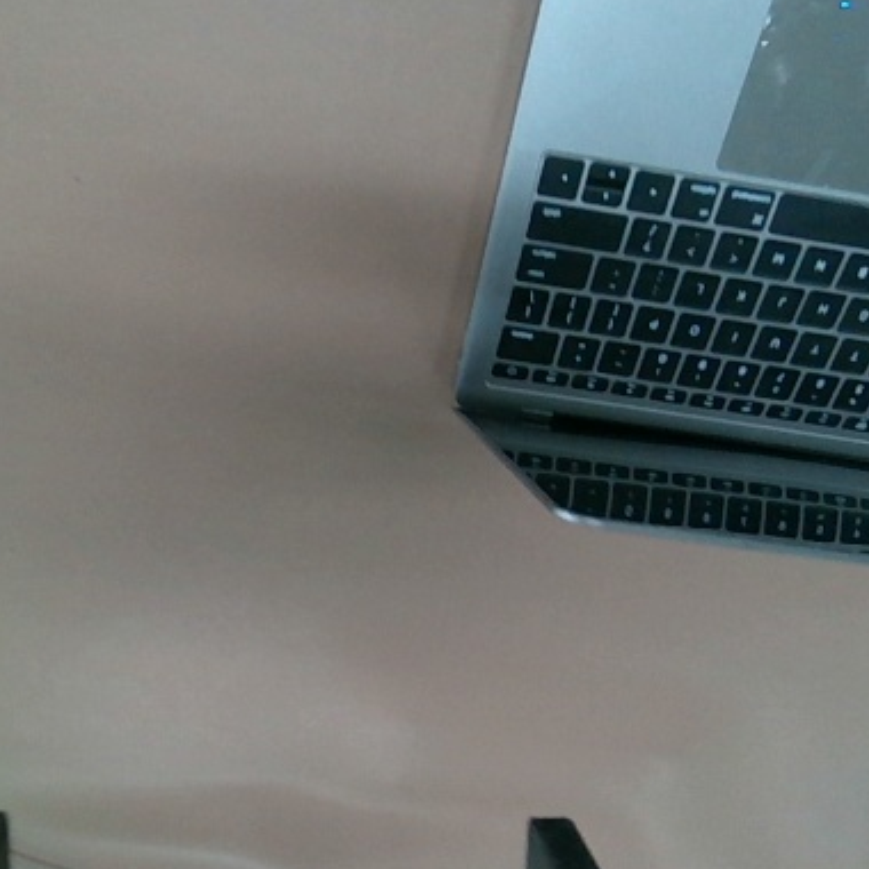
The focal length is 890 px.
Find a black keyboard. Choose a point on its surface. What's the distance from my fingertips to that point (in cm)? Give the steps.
Where the fingertips would meet: pixel (271, 834), depth ≈ 16.4 cm
Black keyboard: pixel (689, 293), depth ≈ 38.5 cm
Forward = object depth − fingertip depth = 38.5 − 16.4 = 22.1 cm
Right of the fingertips ≈ 16.8 cm
Down from the fingertips ≈ -15.2 cm
Straight-line distance = √(forward² + right² + down²) = √(22.1² + 16.8² + (-15.2)²) = 31.6 cm
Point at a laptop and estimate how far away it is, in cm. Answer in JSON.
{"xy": [760, 328], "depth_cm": 39.3}
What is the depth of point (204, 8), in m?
0.339
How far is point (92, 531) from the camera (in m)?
0.469
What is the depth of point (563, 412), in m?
0.418
